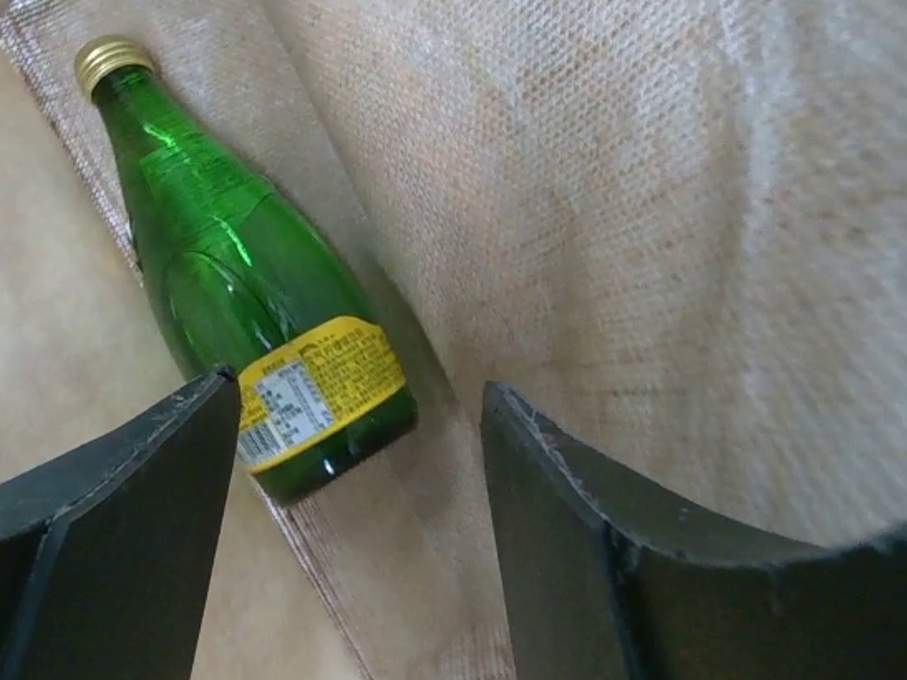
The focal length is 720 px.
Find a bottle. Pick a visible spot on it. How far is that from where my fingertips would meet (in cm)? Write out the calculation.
Where the fingertips would meet: at (356, 392), depth ≈ 14.9 cm
Bottle: at (236, 277), depth ≈ 24.1 cm
Forward = object depth − fingertip depth = 24.1 − 14.9 = 9.2 cm
Right of the fingertips ≈ -4.4 cm
Down from the fingertips ≈ -2.8 cm
Total distance = √(forward² + right² + down²) = √(9.2² + (-4.4)² + (-2.8)²) = 10.6 cm
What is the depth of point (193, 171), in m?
0.259
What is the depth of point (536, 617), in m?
0.095
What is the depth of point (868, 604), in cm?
3.6
